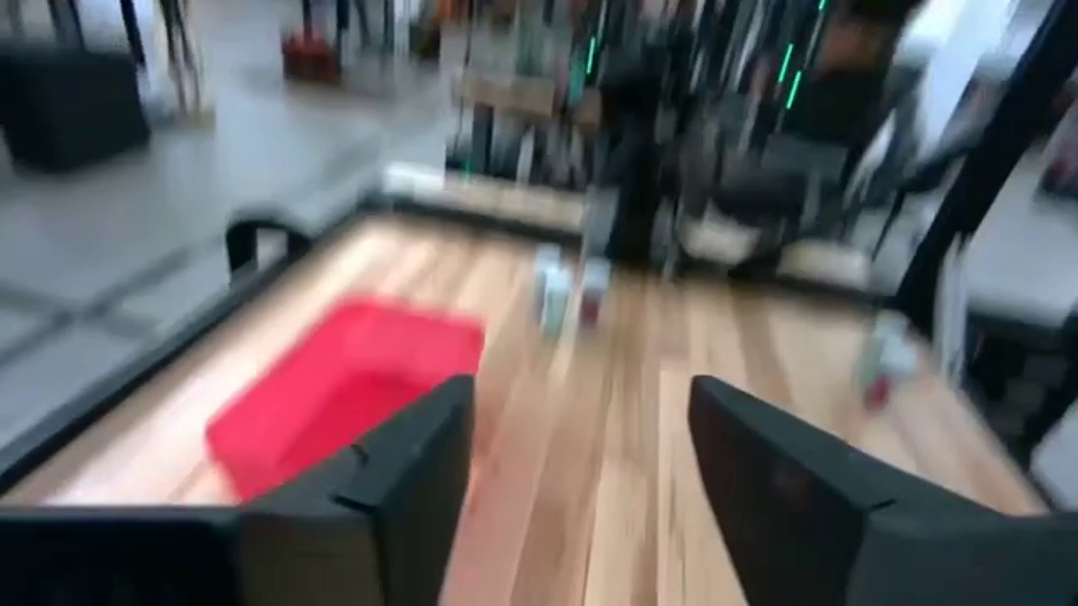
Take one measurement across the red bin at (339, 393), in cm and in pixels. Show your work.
Real size ~ 20.5 cm
Edge pixels: (207, 451), (447, 315)
Size in pixels = sqrt((447 - 207)**2 + (451 - 315)**2) = 276 px
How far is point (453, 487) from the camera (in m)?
0.089
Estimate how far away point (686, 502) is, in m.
0.412
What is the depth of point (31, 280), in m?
1.984
